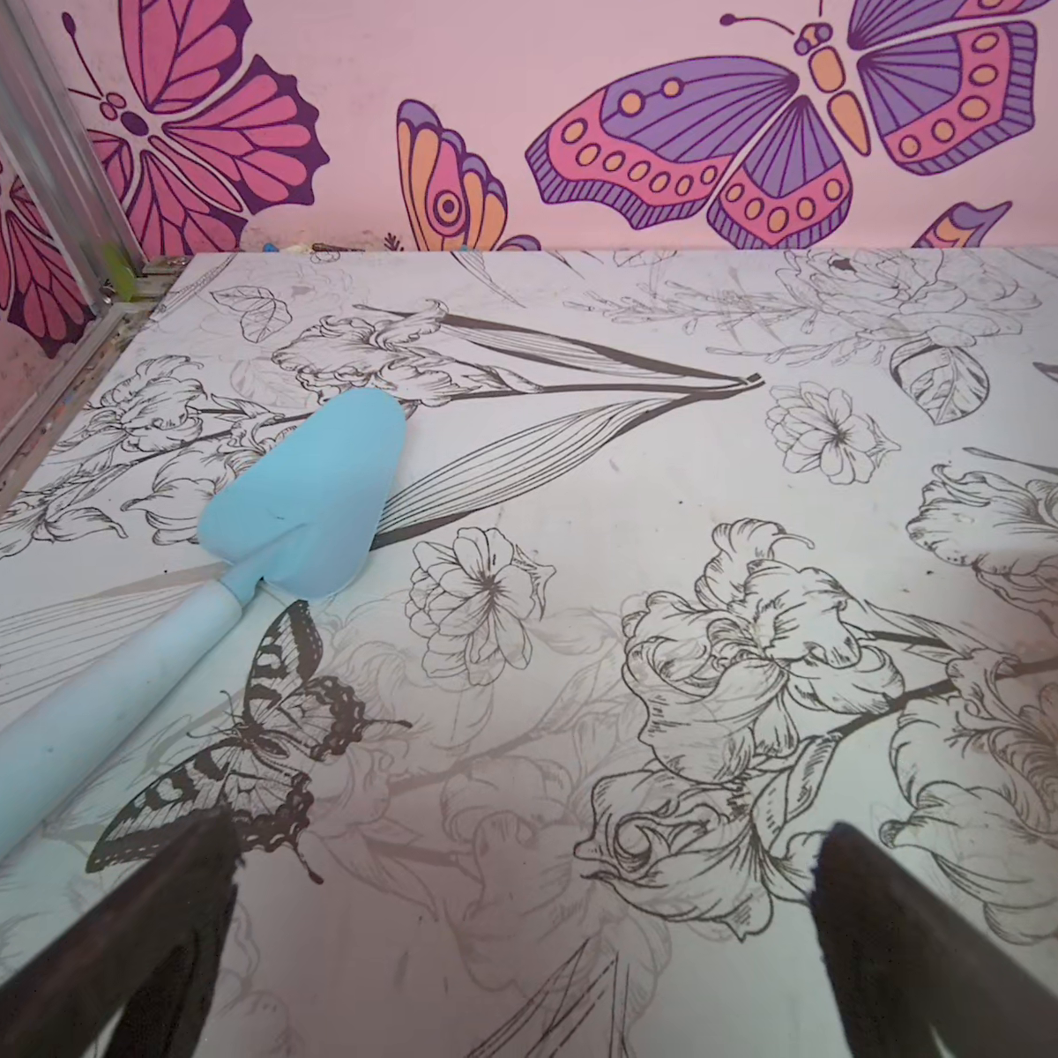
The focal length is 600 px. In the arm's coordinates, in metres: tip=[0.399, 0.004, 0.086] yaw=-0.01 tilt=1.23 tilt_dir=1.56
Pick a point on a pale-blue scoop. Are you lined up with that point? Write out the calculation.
Pale-blue scoop: at (219, 584)
Spot straight below the gripper: (532, 956)
Error right in the image ~ -0.107 m
Error up in the image ~ 0.098 m
Image right, in the arm's axes = (cos(yaw), sin(yaw)) = (cos(-0.01), sin(-0.01)) = (1.000, -0.010)
Image up, in the arm's axes = (-sin(yaw), cos(yaw)) = (0.010, 1.000)
Move = error right * image right + error up * image up = -0.107 * (1.000, -0.010) + 0.098 * (0.010, 1.000) = (-0.106, 0.099) m
Goal = tip + move = (0.399, 0.004) + (-0.106, 0.099) = (0.293, 0.103) m
Distance to move = sqrt((-0.106)**2 + 0.099**2) = 0.145 m
Lined up (within 0.02 m)? 0.145 >= 0.02, so no
